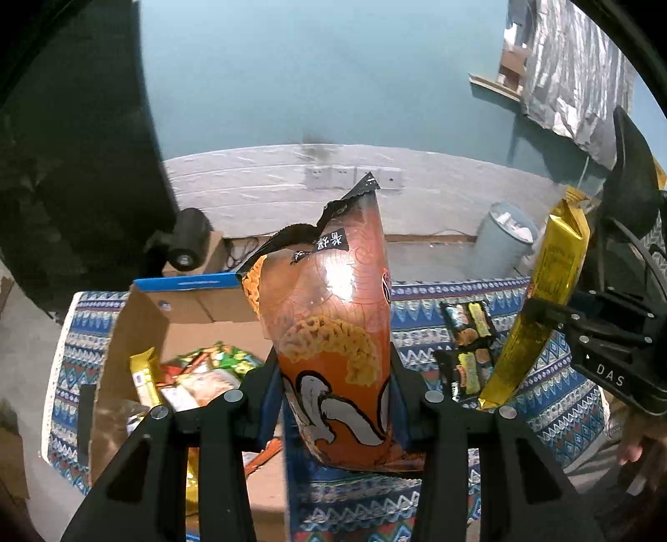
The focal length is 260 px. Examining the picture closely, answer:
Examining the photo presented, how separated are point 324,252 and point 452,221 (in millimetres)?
1063

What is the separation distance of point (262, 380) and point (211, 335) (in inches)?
12.73

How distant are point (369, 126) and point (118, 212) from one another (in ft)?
2.543

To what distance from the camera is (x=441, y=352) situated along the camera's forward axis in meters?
0.348

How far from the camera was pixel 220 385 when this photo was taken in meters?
0.210

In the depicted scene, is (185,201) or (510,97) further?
(185,201)

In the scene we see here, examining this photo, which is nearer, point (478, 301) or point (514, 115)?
point (478, 301)

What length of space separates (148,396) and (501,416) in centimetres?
33.4

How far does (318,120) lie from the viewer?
0.660m

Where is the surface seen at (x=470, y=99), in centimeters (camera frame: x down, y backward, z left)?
(-58.7, -58.1, -44.8)

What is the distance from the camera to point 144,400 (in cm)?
22.1

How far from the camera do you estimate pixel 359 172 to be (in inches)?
31.97

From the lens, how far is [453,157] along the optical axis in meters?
0.762

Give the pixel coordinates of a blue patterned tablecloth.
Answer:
[555, 400]

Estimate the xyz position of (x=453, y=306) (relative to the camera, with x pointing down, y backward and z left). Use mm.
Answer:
(42, -385, -199)

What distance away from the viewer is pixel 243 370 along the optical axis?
276 millimetres

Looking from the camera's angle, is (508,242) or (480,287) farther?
(508,242)

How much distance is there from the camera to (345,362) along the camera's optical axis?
0.092 metres
